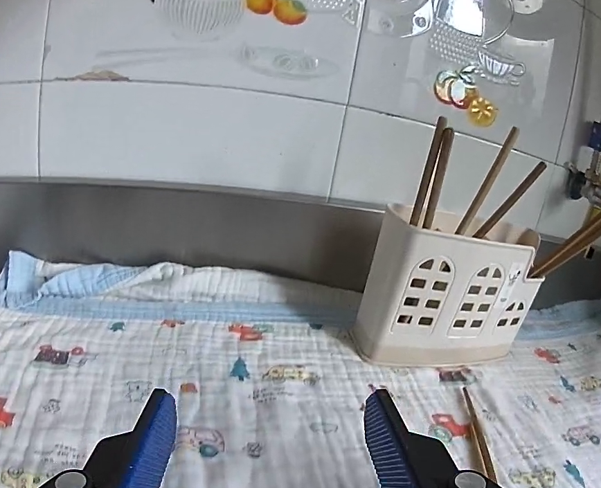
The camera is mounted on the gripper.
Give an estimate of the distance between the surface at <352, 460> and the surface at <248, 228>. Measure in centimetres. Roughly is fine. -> Just about 26 cm.
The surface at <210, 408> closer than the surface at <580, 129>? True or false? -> true
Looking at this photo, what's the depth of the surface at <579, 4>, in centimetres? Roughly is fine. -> The camera is 44 cm from the surface at <579, 4>.
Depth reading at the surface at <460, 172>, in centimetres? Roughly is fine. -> 51 cm or so.
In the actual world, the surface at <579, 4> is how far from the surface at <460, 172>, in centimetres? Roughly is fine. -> ~34 cm
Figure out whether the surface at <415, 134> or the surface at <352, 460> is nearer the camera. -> The surface at <352, 460> is nearer the lens.
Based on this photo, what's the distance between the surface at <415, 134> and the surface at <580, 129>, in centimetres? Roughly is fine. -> Approximately 29 cm.
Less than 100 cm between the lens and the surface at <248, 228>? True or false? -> true
